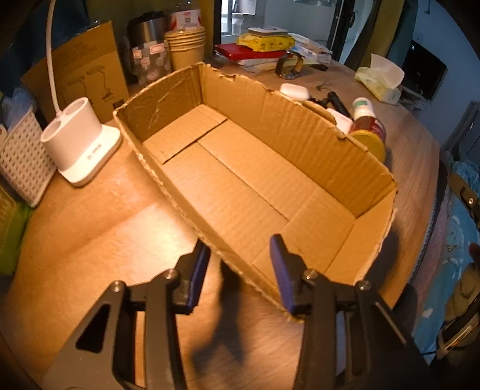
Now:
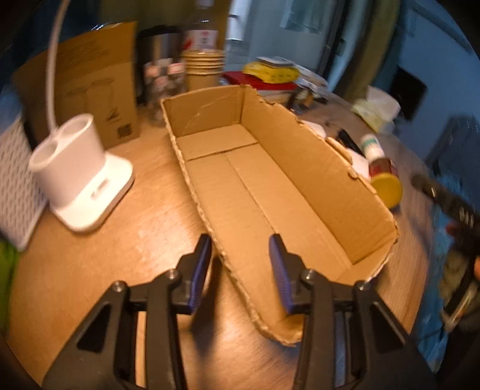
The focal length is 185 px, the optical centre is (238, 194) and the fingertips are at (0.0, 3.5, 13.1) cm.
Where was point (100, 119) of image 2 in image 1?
[98, 98]
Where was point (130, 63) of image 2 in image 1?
[116, 51]
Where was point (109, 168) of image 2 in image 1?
[103, 136]
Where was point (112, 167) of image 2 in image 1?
[105, 134]
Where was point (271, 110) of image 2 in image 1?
[234, 83]
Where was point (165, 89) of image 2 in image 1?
[150, 67]
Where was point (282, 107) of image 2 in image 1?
[246, 78]
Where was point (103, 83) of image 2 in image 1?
[96, 71]
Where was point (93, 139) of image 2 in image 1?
[89, 115]
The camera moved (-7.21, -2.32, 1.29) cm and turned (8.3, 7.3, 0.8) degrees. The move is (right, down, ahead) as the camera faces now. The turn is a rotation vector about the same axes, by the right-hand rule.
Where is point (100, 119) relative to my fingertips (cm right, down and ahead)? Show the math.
In image 1: (98, 98)
Lens distortion: too large to triangulate
Depth by eye: about 18.1 cm
Right of the camera: about -18.6 cm
Down from the camera: about -10.1 cm
Offset = (right, down, depth) - fingertips = (-18.6, -10.1, 18.1) - (0.0, 3.5, 13.1) = (-18.6, -13.6, 5.0) cm
Between the fingers? no
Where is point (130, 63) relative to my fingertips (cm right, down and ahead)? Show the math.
In image 1: (116, 51)
Lens distortion: too large to triangulate
Depth by eye: about 15.5 cm
Right of the camera: about -13.4 cm
Down from the camera: about -16.3 cm
Offset = (right, down, depth) - fingertips = (-13.4, -16.3, 15.5) - (0.0, 3.5, 13.1) = (-13.4, -19.8, 2.4) cm
Between the fingers? no
